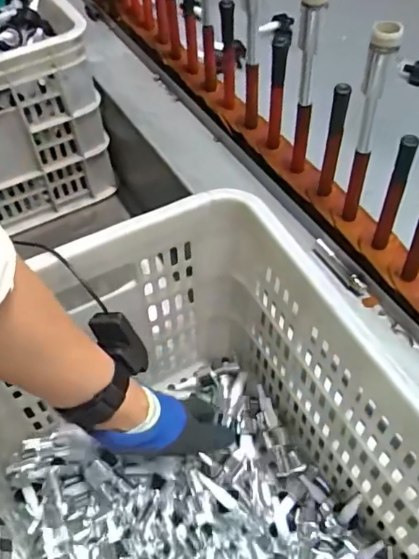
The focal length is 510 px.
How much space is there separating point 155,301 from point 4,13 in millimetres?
564

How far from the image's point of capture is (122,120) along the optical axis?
865 millimetres

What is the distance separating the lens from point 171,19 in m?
0.829

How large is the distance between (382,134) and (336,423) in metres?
0.603

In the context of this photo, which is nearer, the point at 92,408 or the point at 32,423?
the point at 92,408

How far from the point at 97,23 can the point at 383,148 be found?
57.3 centimetres

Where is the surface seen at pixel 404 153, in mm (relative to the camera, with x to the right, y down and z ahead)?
(181, -116, 477)

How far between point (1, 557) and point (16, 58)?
1.995ft

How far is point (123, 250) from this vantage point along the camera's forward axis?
486 millimetres

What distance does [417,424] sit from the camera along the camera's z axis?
0.370 m

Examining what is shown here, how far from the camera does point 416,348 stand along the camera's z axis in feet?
1.688

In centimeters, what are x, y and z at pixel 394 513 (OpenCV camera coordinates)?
(17.2, 21.6, 45.8)

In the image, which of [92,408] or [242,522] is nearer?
[92,408]

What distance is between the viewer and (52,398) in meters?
0.414

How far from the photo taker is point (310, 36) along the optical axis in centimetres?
52.4

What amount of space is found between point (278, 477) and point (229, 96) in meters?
0.542

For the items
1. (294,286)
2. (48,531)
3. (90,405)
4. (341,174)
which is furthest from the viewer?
(341,174)

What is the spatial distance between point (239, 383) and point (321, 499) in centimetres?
16.5

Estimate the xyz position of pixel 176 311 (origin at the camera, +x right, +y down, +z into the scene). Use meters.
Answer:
(-0.038, 0.039, 0.605)

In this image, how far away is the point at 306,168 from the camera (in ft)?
2.190

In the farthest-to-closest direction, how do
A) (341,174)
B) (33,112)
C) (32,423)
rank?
(33,112), (341,174), (32,423)

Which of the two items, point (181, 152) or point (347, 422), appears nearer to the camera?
point (347, 422)

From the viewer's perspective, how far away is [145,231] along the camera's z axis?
1.591 ft
